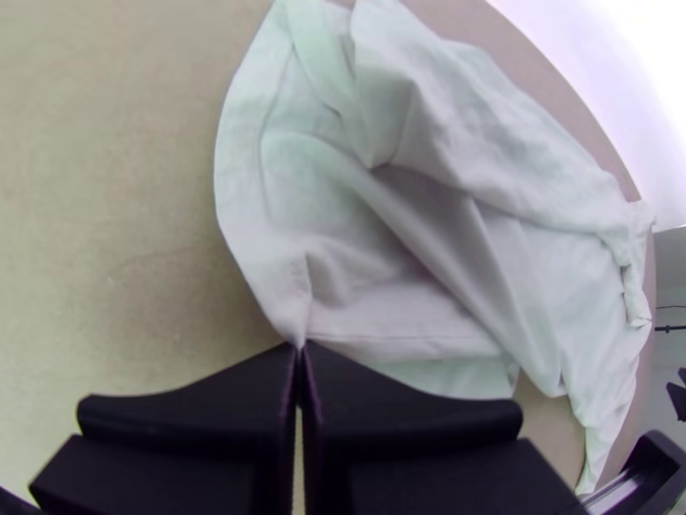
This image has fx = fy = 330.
Between the point at 399,127 and the point at 480,383, the one that comes first in depth is the point at 399,127.
Between the point at 235,326 and the point at 556,196, the one lying at greater depth is the point at 556,196.
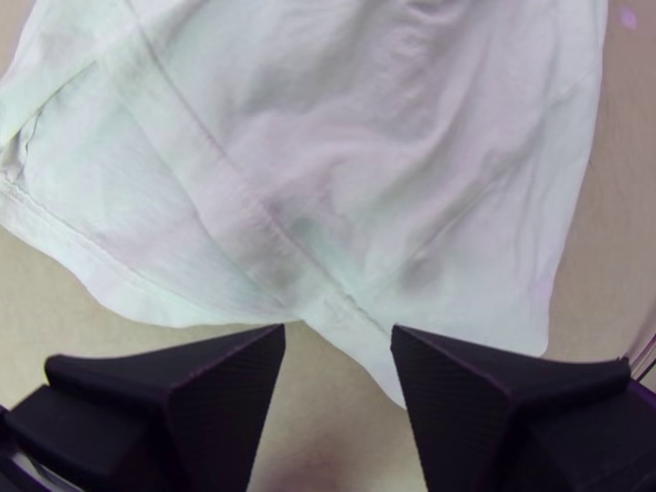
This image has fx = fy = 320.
Between the point at 128,188 and the point at 556,85, the one that comes first in depth is the point at 128,188.
Between the point at 388,465 and the point at 123,32, the one lying at greater depth is the point at 388,465.
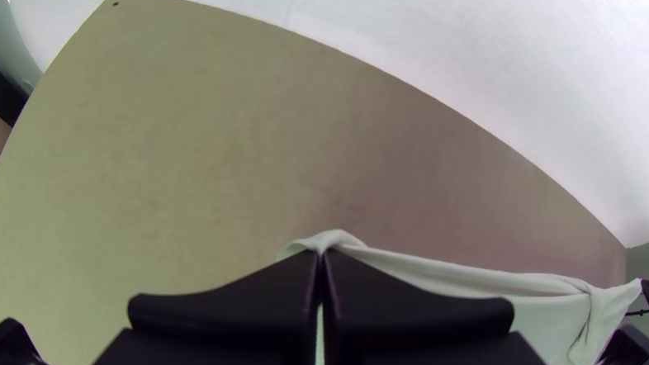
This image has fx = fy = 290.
Between the point at 221,18 and the point at 224,235, the one that comes first in depth is the point at 224,235.
Between the point at 490,56 and the point at 526,4, the one lying at greater depth is the point at 490,56.
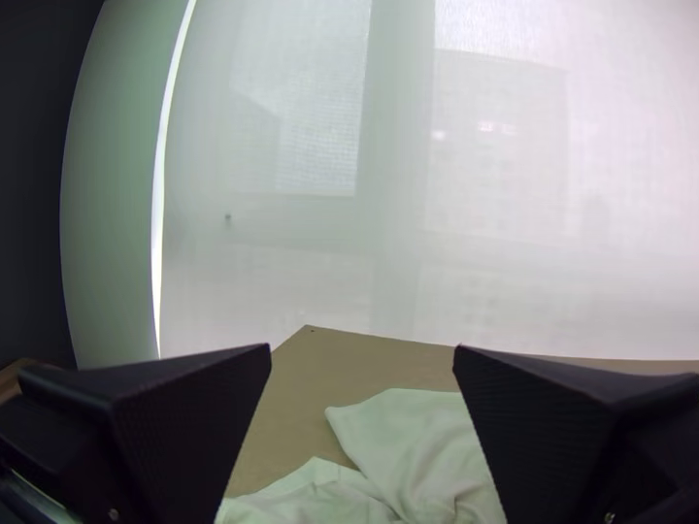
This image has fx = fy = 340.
Between the point at 179,131 and the point at 498,340, the one that comes first in depth is the point at 498,340.
Between the point at 201,291 and the point at 355,19, the one lying at greater depth is the point at 201,291.
